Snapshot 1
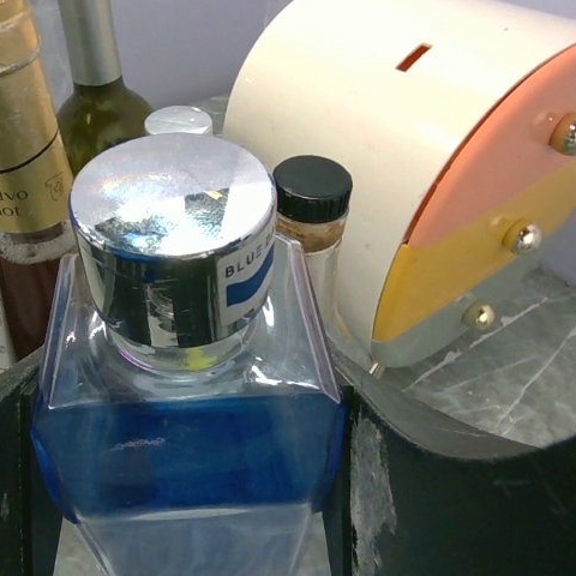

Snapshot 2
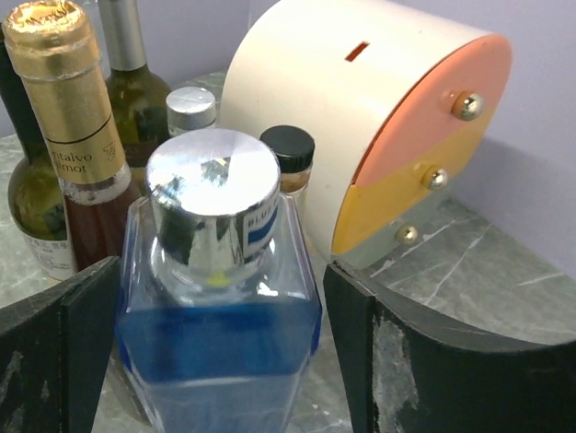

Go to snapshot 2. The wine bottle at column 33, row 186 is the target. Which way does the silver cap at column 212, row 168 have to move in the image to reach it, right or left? Left
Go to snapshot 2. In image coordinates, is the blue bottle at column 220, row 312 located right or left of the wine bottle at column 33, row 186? Right
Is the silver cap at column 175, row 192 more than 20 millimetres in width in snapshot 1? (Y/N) Y
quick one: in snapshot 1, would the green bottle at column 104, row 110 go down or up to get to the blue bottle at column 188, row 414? Down
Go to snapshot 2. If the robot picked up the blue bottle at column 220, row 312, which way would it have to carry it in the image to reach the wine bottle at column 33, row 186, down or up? Up
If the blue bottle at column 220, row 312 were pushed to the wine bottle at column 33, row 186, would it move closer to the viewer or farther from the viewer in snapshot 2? Farther
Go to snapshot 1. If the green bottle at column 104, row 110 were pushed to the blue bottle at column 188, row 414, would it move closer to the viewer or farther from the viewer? Closer
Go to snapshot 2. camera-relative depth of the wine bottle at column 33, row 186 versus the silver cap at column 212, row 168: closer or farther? Farther
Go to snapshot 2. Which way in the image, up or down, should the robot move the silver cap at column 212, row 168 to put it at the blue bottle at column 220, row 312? Down
